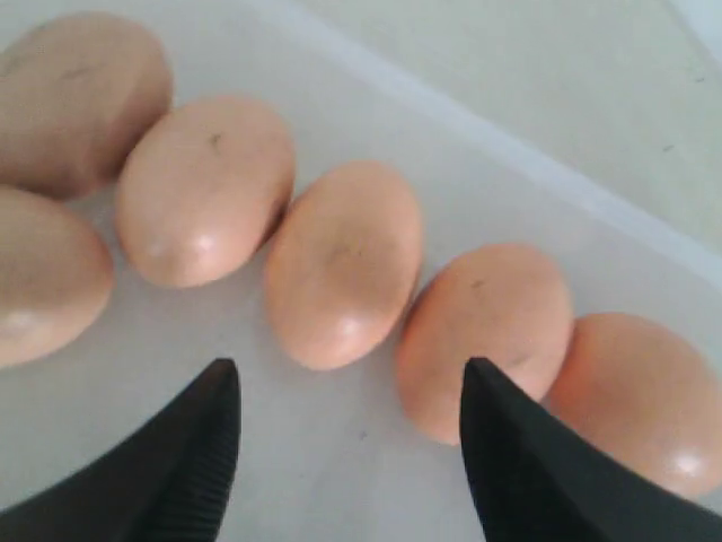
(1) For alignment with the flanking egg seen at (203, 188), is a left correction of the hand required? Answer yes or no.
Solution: yes
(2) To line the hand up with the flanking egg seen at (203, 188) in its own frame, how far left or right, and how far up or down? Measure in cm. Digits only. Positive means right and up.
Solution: [-3.8, 3.8]
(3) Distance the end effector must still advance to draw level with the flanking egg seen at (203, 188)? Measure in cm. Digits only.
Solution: 3.4
